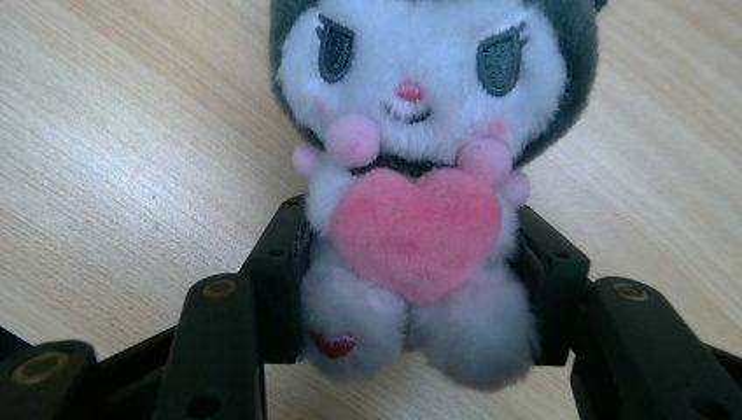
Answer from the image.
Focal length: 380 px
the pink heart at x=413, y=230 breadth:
2.4 cm
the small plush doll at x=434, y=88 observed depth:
5.9 cm
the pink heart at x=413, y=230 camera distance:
5.9 cm
